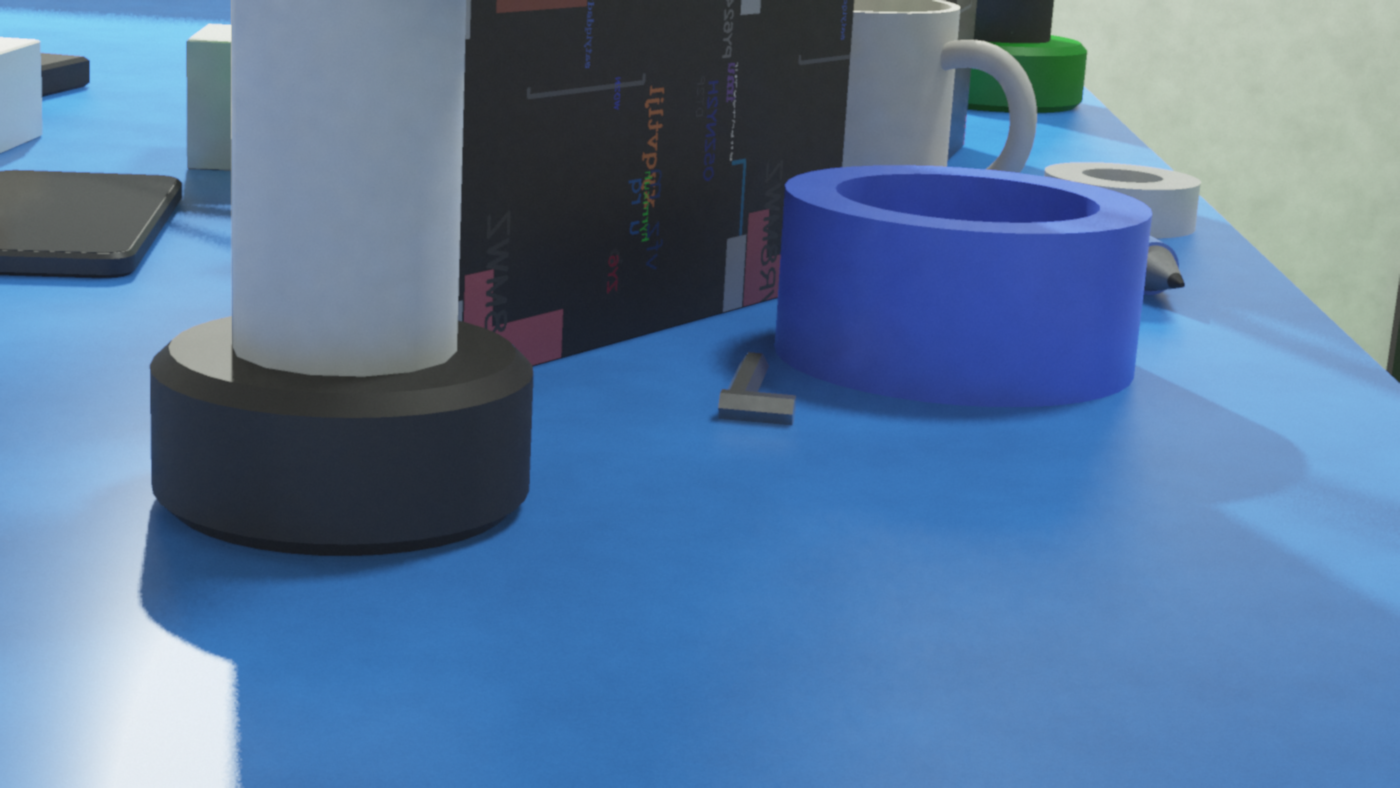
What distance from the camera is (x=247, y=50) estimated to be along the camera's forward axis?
17.79 inches

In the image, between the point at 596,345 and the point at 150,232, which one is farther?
the point at 150,232

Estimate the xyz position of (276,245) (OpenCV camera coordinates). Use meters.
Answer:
(-0.087, -0.031, 0.457)

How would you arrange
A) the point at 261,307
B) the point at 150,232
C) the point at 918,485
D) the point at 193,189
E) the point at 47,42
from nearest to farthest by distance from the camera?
the point at 261,307 → the point at 918,485 → the point at 150,232 → the point at 193,189 → the point at 47,42

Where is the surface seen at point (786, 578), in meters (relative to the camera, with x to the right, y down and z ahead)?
(0.018, 0.038, 0.460)

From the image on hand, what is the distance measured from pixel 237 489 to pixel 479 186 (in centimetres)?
15.0

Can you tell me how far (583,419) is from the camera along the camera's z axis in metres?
0.566

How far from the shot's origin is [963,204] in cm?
67.6

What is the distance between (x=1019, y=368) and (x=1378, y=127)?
3491 mm

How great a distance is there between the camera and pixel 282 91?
0.448 meters

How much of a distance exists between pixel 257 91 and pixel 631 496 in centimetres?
12.6

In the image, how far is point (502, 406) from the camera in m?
0.467

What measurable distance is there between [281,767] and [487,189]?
9.83 inches

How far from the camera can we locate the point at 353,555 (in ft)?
1.503

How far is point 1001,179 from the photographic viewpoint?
0.671 meters

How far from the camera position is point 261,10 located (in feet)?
1.464

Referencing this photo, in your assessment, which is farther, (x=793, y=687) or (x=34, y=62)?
(x=34, y=62)
